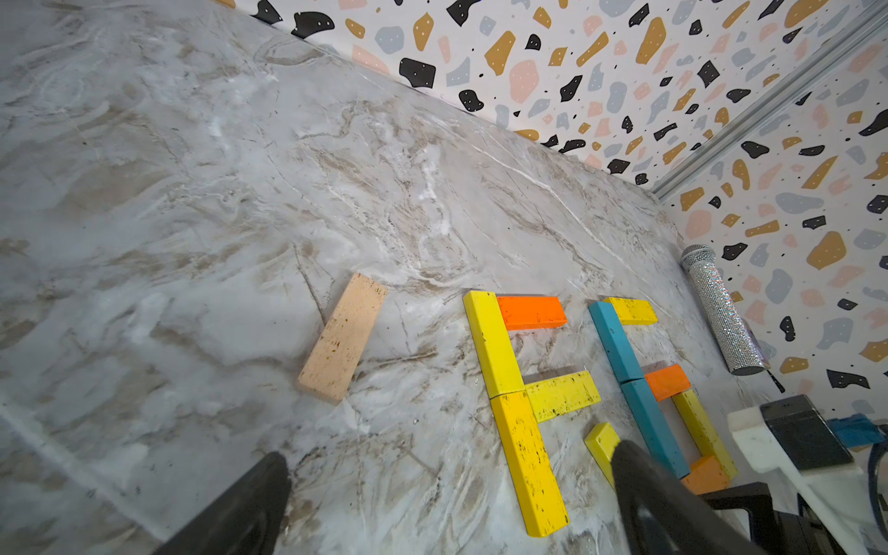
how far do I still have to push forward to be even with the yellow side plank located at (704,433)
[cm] 18.1 centimeters
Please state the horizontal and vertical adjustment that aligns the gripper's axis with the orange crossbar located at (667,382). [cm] right: 26.8 centimeters, then down: 16.8 centimeters
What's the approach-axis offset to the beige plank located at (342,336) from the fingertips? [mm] 112 millimeters
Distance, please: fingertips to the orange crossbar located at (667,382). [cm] 38.3 centimeters
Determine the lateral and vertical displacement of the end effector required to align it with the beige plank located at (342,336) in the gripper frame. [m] left: 0.065 meters, then down: 0.034 meters
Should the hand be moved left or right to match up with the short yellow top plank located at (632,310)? right
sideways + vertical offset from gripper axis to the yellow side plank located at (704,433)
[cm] right: 30.0 centimeters, then down: 20.6 centimeters
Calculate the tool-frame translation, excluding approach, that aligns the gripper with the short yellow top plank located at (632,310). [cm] right: 25.1 centimeters, then down: 11.8 centimeters
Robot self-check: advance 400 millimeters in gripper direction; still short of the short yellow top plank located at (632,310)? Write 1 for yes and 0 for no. 0
